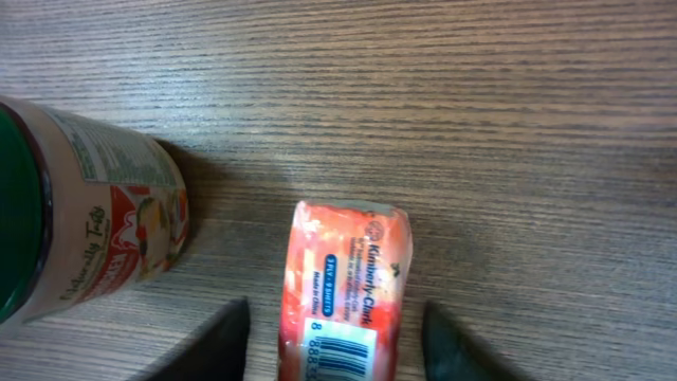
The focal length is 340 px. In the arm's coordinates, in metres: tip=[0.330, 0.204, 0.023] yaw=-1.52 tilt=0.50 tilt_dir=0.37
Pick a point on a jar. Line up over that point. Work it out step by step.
Jar: at (95, 200)
Going straight down, the gripper lands at: (334, 315)
Gap right in the image: about -0.065 m
Gap up in the image: about 0.031 m
Image right, in the arm's axes = (cos(yaw), sin(yaw)) = (cos(-1.52), sin(-1.52)) = (0.051, -0.999)
Image up, in the arm's axes = (-sin(yaw), cos(yaw)) = (0.999, 0.051)
Move = gap right * image right + gap up * image up = -0.065 * (0.051, -0.999) + 0.031 * (0.999, 0.051) = (0.028, 0.067) m
Target = tip + move = (0.330, 0.204) + (0.028, 0.067) = (0.358, 0.271) m
Length of the move = sqrt(0.028^2 + 0.067^2) = 0.073 m
Lined up to begin with (within 0.02 m)? 0.073 >= 0.02, so no
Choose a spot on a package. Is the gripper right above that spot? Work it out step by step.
Package: at (349, 255)
Going straight down, the gripper lands at: (334, 315)
Gap right in the image: about 0.007 m
Gap up in the image: about 0.019 m
Image right, in the arm's axes = (cos(yaw), sin(yaw)) = (cos(-1.52), sin(-1.52)) = (0.051, -0.999)
Image up, in the arm's axes = (-sin(yaw), cos(yaw)) = (0.999, 0.051)
Move = gap right * image right + gap up * image up = 0.007 * (0.051, -0.999) + 0.019 * (0.999, 0.051) = (0.019, -0.006) m
Target = tip + move = (0.330, 0.204) + (0.019, -0.006) = (0.349, 0.198) m
Length of the move = sqrt(0.019^2 + (-0.006)^2) = 0.01992 m
Lined up (within 0.02 m)? 0.01992 < 0.02, so yes
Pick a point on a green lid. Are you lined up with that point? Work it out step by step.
Green lid: at (19, 176)
Going straight down, the gripper lands at: (334, 315)
Gap right in the image: about -0.067 m
Gap up in the image: about 0.036 m
Image right, in the arm's axes = (cos(yaw), sin(yaw)) = (cos(-1.52), sin(-1.52)) = (0.051, -0.999)
Image up, in the arm's axes = (-sin(yaw), cos(yaw)) = (0.999, 0.051)
Move = gap right * image right + gap up * image up = -0.067 * (0.051, -0.999) + 0.036 * (0.999, 0.051) = (0.033, 0.069) m
Target = tip + move = (0.330, 0.204) + (0.033, 0.069) = (0.363, 0.273) m
Length of the move = sqrt(0.033^2 + 0.069^2) = 0.076 m
Lined up (within 0.02 m)? 0.076 >= 0.02, so no
